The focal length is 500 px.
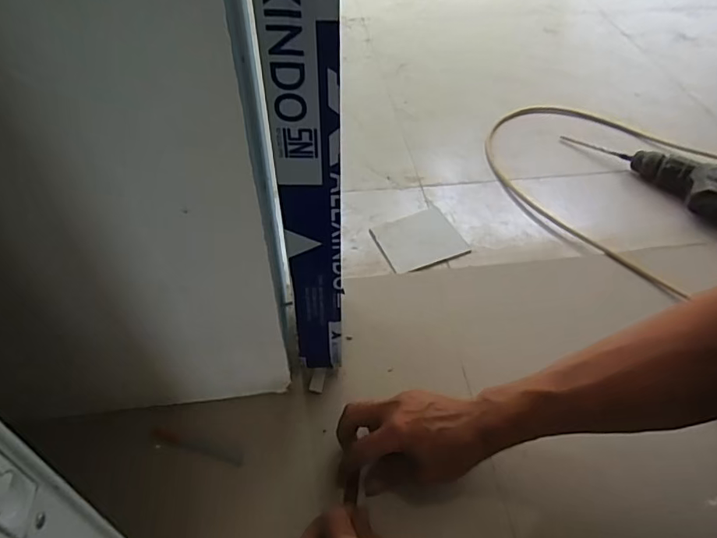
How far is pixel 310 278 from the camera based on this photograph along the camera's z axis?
42.9cm

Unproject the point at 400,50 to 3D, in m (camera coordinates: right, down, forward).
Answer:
(0.092, -0.480, 1.091)

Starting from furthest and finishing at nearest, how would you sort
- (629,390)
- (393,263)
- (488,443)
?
1. (393,263)
2. (488,443)
3. (629,390)

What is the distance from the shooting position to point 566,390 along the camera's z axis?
0.407 meters

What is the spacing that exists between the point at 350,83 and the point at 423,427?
0.737 m

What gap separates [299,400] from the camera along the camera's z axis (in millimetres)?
530

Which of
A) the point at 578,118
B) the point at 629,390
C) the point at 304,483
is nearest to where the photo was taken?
the point at 629,390

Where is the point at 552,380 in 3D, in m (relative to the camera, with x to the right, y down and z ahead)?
(0.163, 0.094, 0.419)

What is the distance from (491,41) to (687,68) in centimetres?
44.6

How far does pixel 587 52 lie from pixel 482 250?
701 millimetres

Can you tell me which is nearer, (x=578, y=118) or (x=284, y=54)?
(x=284, y=54)

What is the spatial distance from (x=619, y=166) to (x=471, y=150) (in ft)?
0.800

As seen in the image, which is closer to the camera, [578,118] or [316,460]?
[316,460]

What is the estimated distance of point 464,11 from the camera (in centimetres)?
127.6

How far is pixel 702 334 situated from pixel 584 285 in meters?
0.289

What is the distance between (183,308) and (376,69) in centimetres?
77.5

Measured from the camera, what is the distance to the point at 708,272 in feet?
2.222

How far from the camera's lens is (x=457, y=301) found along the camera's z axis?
0.644 m

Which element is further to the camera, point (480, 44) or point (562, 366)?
point (480, 44)

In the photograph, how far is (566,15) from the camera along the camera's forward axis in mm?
1228

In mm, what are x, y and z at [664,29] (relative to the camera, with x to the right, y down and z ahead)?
(749, -587, 1217)

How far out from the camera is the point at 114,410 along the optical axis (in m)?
0.520

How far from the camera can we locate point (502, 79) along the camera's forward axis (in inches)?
40.31
